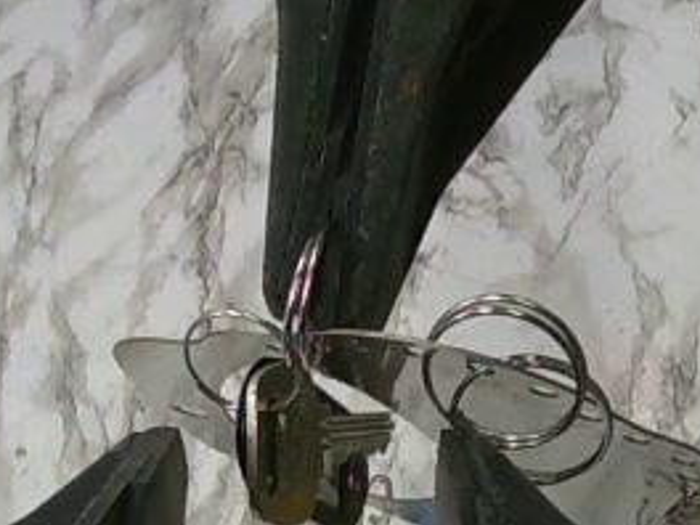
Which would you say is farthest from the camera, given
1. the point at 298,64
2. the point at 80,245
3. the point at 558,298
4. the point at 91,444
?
the point at 80,245

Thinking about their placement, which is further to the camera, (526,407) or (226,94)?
(226,94)

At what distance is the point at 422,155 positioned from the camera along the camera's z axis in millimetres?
145

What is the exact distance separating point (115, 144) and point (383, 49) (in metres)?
0.552

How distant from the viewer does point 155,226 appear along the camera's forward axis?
612 millimetres

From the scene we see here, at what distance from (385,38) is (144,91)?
0.565 metres

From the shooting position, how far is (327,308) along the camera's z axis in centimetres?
15.0

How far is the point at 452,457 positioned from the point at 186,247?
46.6cm

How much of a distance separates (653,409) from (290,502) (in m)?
0.312

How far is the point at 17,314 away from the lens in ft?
2.058

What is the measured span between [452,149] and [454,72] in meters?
0.019

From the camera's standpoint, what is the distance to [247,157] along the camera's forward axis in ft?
1.989

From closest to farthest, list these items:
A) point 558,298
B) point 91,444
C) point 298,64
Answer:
point 298,64
point 558,298
point 91,444

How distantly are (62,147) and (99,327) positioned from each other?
154 mm

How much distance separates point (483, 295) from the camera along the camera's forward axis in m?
0.492

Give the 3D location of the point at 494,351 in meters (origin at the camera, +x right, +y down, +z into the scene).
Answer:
(0.067, 0.041, 0.479)

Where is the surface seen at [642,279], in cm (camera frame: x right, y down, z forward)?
(13.1, 0.8, 46.3)

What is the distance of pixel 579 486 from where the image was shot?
167mm

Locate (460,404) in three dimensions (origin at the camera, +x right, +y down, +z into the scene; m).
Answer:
(0.017, 0.022, 0.159)

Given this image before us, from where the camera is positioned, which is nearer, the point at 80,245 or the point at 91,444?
the point at 91,444

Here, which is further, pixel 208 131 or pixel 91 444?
pixel 208 131

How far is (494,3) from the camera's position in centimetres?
14.7

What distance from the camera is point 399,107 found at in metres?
0.138
